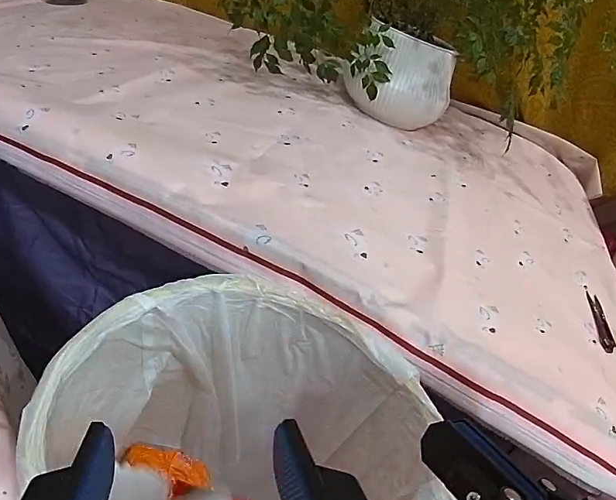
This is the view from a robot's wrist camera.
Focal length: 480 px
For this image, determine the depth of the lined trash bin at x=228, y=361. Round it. 36 cm
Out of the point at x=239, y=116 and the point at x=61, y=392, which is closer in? the point at x=61, y=392
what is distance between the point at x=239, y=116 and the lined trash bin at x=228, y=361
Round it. 29 cm
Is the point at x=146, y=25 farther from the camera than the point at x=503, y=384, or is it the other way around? the point at x=146, y=25
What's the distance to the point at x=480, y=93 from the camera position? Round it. 85 cm
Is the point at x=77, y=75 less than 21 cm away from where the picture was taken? no
